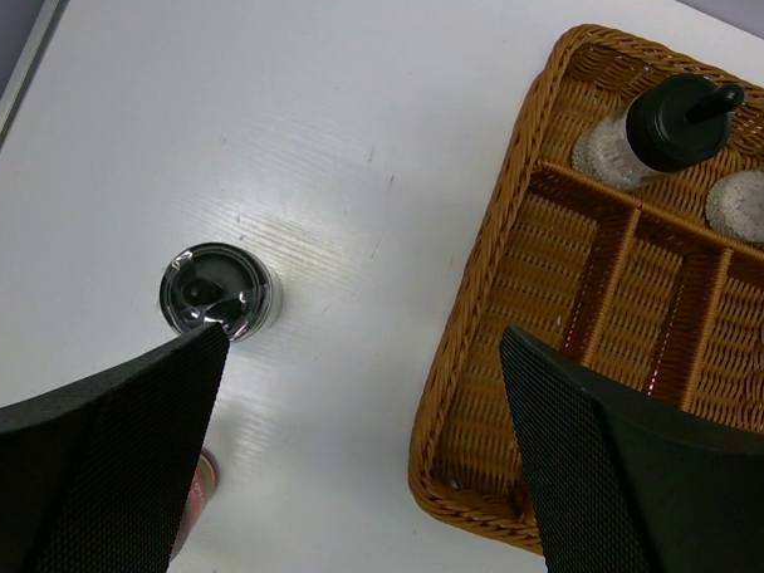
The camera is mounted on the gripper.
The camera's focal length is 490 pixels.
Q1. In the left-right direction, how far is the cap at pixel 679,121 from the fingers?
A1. For the cap at pixel 679,121: 19.9 centimetres right.

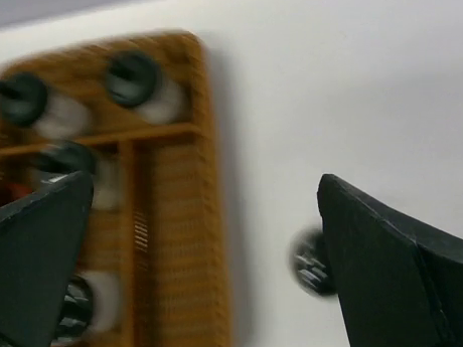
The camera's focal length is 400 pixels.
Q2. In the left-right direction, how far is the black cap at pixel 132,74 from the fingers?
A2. For the black cap at pixel 132,74: 8.4 centimetres left.

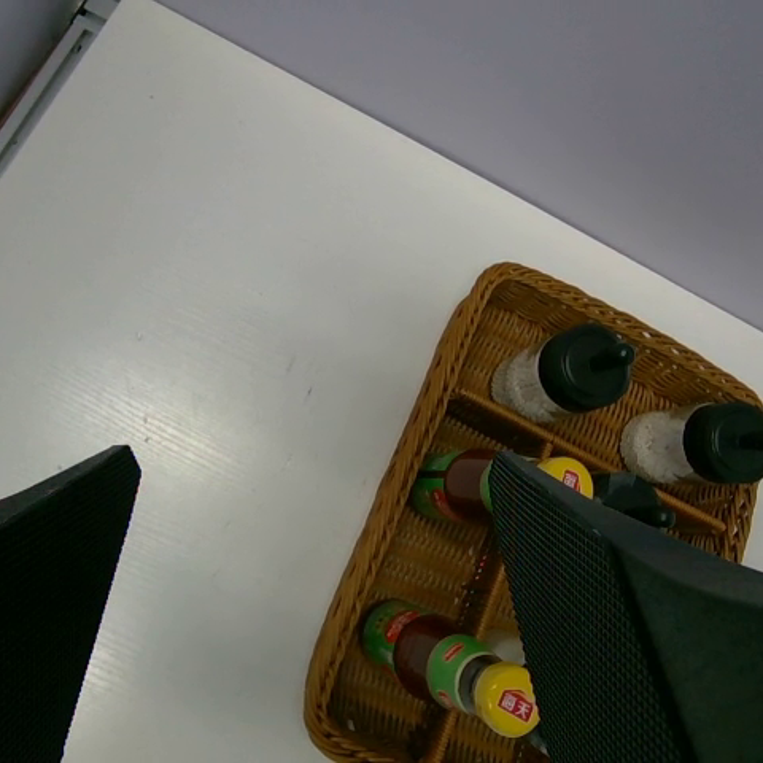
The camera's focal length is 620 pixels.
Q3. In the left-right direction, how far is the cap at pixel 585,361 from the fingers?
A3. For the cap at pixel 585,361: 18.0 centimetres right.

